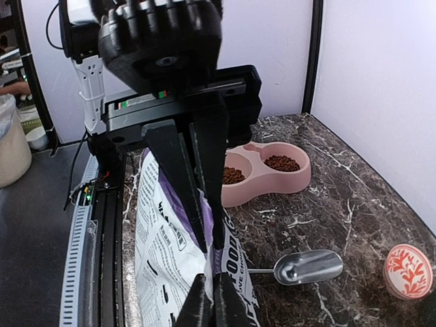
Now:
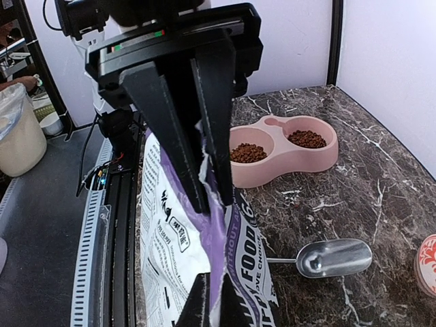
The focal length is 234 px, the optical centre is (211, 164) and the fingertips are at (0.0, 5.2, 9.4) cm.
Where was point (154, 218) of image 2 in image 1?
[155, 225]
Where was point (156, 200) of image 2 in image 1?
[155, 210]
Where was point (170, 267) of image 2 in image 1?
[170, 264]
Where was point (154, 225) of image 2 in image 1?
[156, 231]
